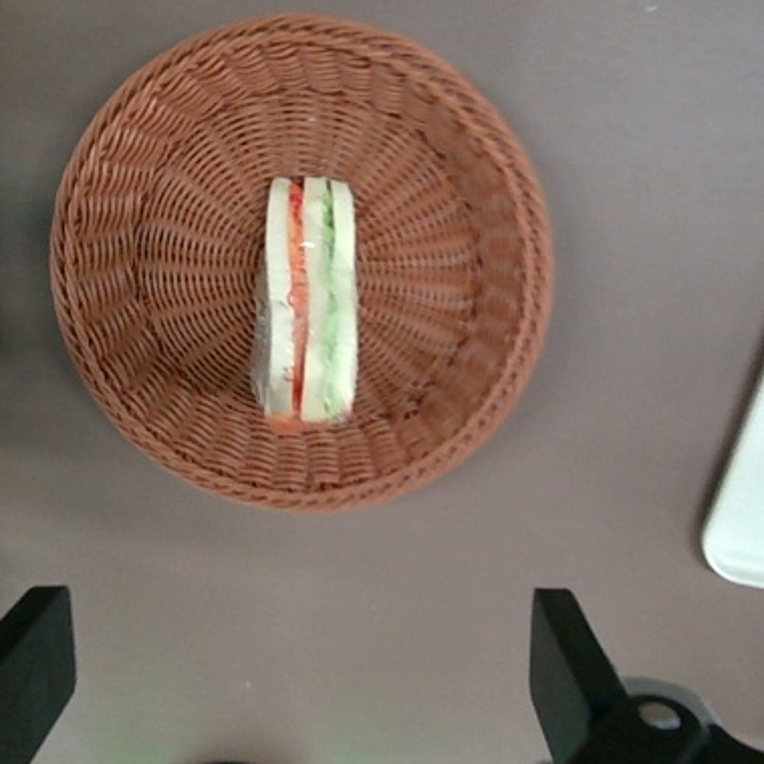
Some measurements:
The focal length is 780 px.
How far left or right of the fingertips is the sandwich?
left 0.020 m
How far must the end effector move forward until its tips are level with the sandwich?
A: 0.560 m
B: 1.144 m
C: 0.135 m
D: 0.275 m
D
gripper to the round reddish-brown basket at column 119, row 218: go left or go right?
A: left
B: right
A
The round reddish-brown basket — depth?
A: 0.244 m
B: 0.483 m
B
Up or down, and how much, to bring the fingers in line with the round reddish-brown basket in the wrist camera picture?
A: down 0.079 m
B: up 0.079 m
B
In the tool frame, what's the up-or-down component of the offset to the sandwich from the tool axis?
A: down 0.031 m
B: up 0.031 m
B
